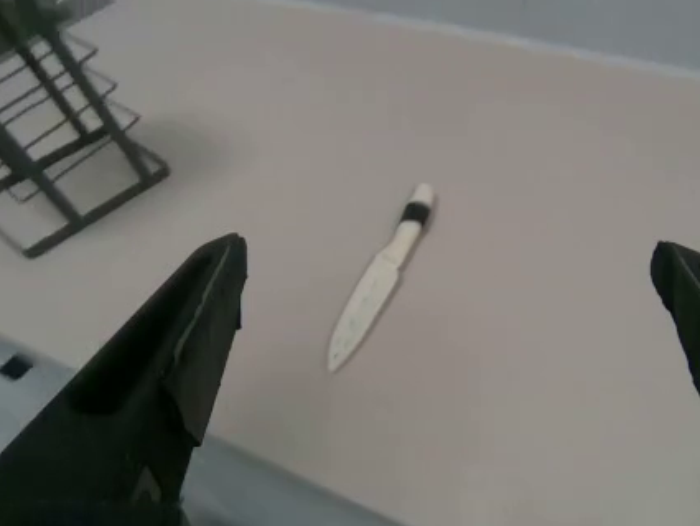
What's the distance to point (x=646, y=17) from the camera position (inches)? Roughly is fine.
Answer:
The depth is 22in.
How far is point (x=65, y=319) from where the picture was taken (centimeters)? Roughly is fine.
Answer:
44cm from the camera.
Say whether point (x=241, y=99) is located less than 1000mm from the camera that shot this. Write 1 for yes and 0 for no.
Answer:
1
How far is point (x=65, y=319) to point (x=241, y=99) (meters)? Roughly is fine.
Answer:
About 0.30m apart.
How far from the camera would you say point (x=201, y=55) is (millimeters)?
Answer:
680mm or so.
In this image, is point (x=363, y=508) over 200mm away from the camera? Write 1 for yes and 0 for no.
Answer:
1
